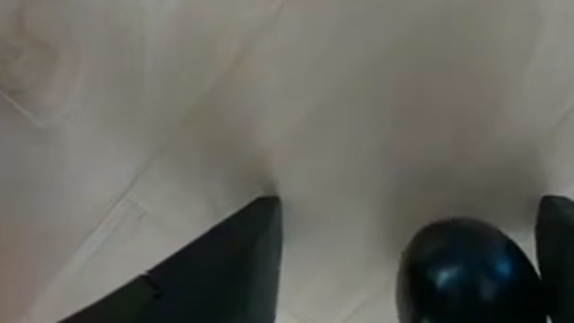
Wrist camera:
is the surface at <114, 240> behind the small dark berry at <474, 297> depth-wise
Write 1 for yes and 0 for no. 1
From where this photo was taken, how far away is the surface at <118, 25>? 98 millimetres
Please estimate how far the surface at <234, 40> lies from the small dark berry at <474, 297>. 54 millimetres
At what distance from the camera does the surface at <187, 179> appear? 109 millimetres
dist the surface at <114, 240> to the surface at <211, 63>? 38 millimetres
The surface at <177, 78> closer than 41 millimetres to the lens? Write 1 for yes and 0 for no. 0
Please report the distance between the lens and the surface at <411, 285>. 96 millimetres
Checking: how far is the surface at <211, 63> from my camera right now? 100 millimetres
